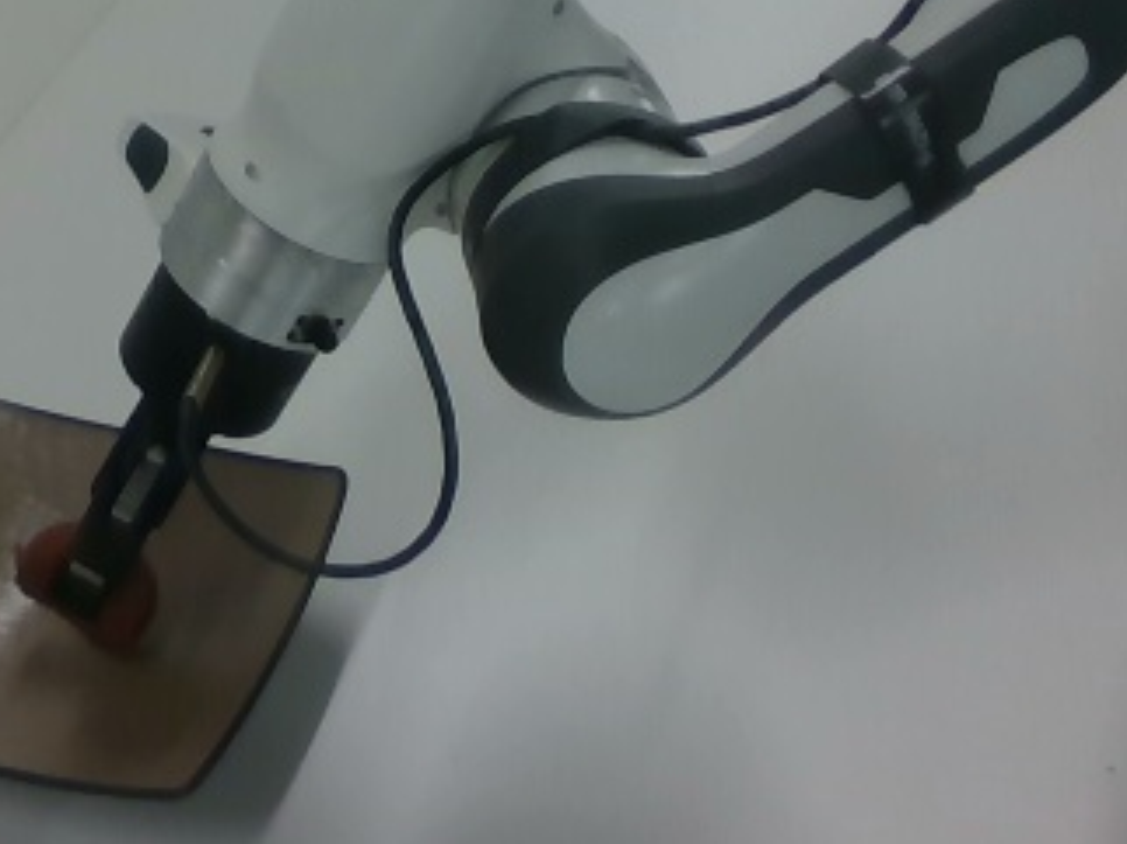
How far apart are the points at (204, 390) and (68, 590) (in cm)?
13.3
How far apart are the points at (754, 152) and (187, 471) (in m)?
0.277
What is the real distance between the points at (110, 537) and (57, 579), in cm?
8.2
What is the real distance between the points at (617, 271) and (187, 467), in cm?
23.2
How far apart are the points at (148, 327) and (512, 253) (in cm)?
16.9
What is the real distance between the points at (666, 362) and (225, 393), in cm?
18.6
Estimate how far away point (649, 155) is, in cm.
75.7
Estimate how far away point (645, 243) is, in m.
0.729
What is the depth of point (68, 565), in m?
0.924
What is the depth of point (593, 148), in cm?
76.3
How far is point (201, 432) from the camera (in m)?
0.855
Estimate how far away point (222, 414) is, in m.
0.852
